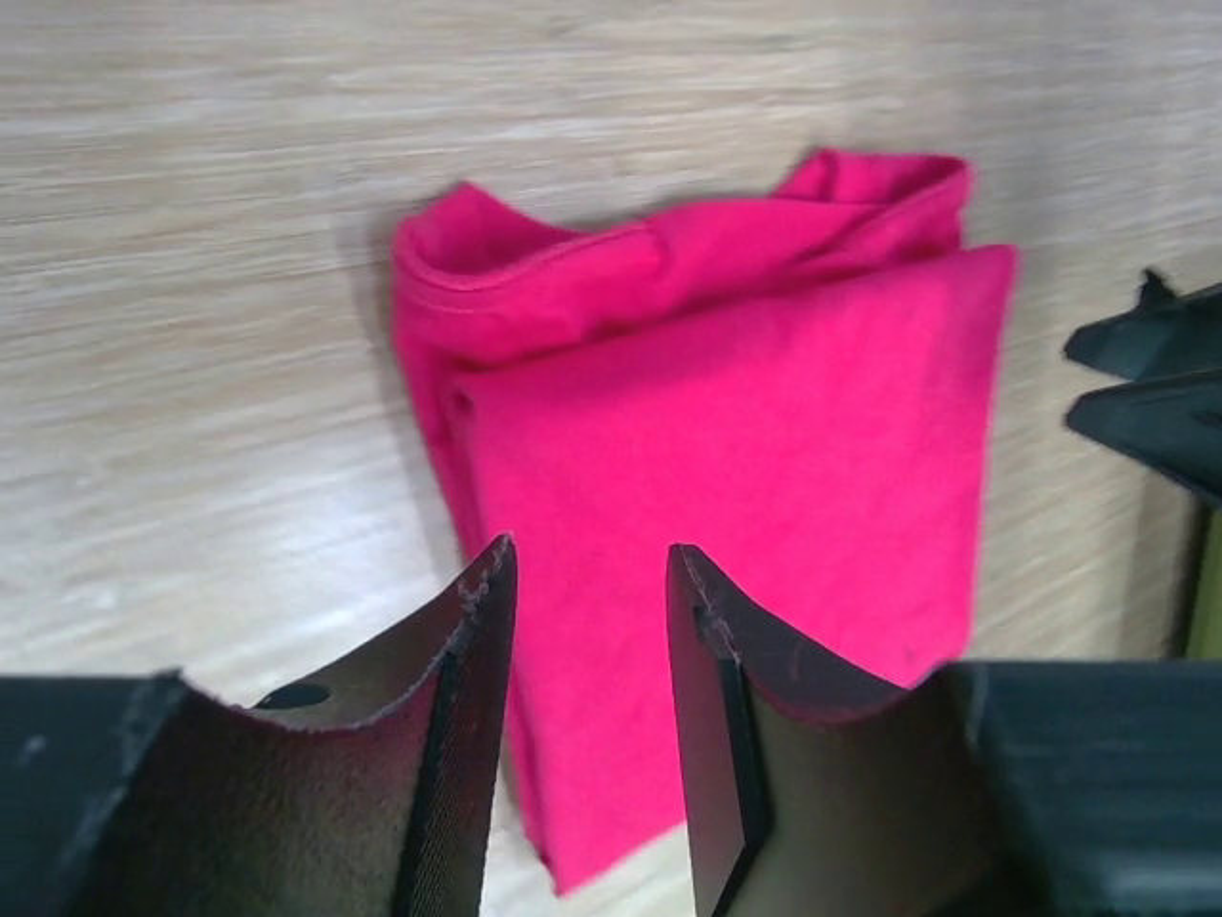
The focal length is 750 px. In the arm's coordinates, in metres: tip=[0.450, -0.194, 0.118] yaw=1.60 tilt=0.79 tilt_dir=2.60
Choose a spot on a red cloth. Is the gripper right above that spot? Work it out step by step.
Red cloth: at (749, 381)
Going straight down, the gripper lands at: (479, 477)
Gap right in the image ≈ 0.092 m
Gap up in the image ≈ 0.021 m
Image right, in the arm's axes = (cos(yaw), sin(yaw)) = (cos(1.60), sin(1.60)) = (-0.029, 1.000)
Image up, in the arm's axes = (-sin(yaw), cos(yaw)) = (-1.000, -0.029)
Move = gap right × image right + gap up × image up = 0.092 × (-0.029, 1.000) + 0.021 × (-1.000, -0.029) = (-0.024, 0.091) m
Target = tip + move = (0.450, -0.194) + (-0.024, 0.091) = (0.426, -0.103) m
Length of the move = √((-0.024)² + 0.091²) = 0.094 m
Lined up (within 0.02 m)? 0.094 ≥ 0.02, so no
